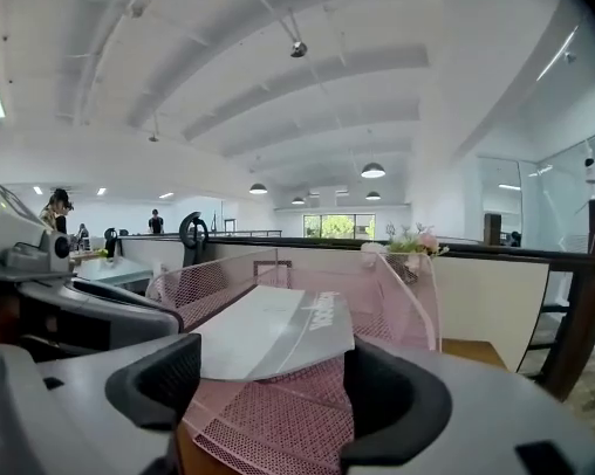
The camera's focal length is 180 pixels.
- Depth of the spot at (135, 254) from the viewer (metres)? Answer in a sentence.
- The spot at (135, 254) sits about 1.43 meters away.
- Depth of the spot at (305, 164) from the viewer (metres)? Answer in a sentence.
- The spot at (305, 164) sits about 5.35 meters away.
- Depth of the spot at (313, 111) from the viewer (metres)? Answer in a sentence.
- The spot at (313, 111) sits about 3.33 meters away.
- Depth of the spot at (187, 122) from the viewer (metres)? Answer in a sentence.
- The spot at (187, 122) sits about 3.16 meters away.
